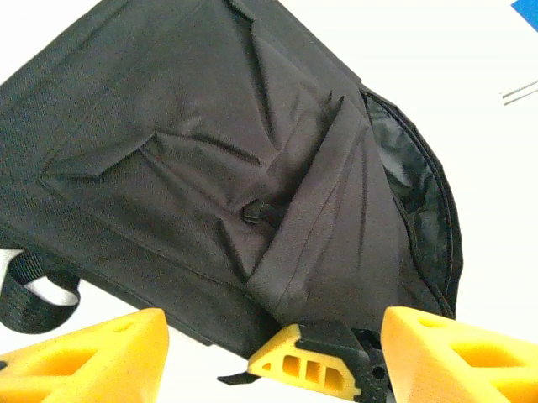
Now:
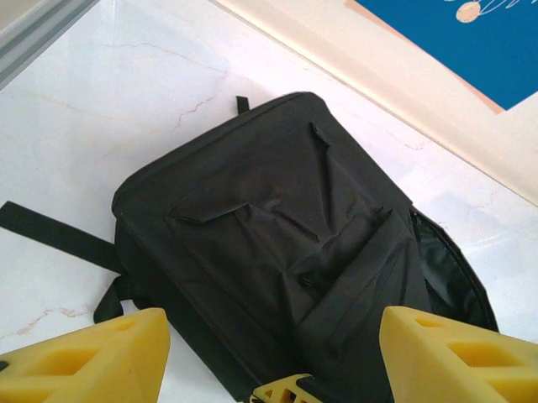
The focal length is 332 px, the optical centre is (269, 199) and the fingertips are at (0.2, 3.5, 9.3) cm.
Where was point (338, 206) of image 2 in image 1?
[278, 108]
